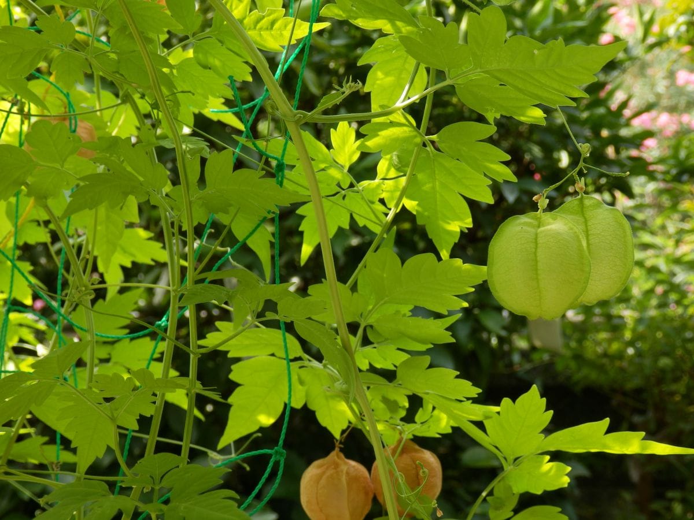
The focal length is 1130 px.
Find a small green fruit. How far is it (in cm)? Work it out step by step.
Position in the image: (601, 245)
Opposite edges: (590, 197), (614, 295)
Span in the image = √((614 − 590)² + (295 − 197)²) = 101 px
Physical span ≈ 2.9 cm
Depth = focal length × physical span ÷ span in the image = 1130 × 2.9 ÷ 101 = 32.4 cm
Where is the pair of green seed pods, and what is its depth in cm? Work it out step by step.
Position in the image: (561, 257)
Opposite edges: (490, 281), (630, 234)
Span in the image = √((630 − 490)² + (281 − 234)²) = 148 px
Physical span ≈ 4.2 cm
Depth = focal length × physical span ÷ span in the image = 1130 × 4.2 ÷ 148 = 32.1 cm
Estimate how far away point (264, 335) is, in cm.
38.9
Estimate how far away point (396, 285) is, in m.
0.361
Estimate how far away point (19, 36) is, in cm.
34.7
